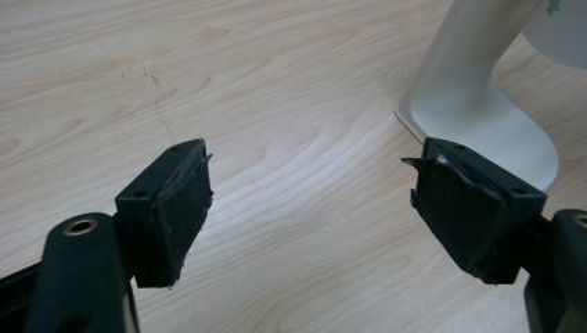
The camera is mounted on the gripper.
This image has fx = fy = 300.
**Estimate the distance from the camera to the spot at (51, 35).**
314 mm

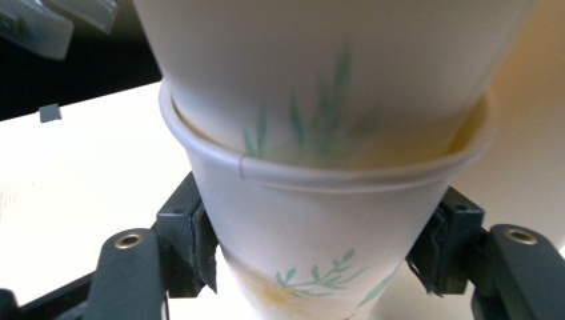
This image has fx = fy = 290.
**Estimate the distance from the camera to the spot at (143, 139).**
299 mm

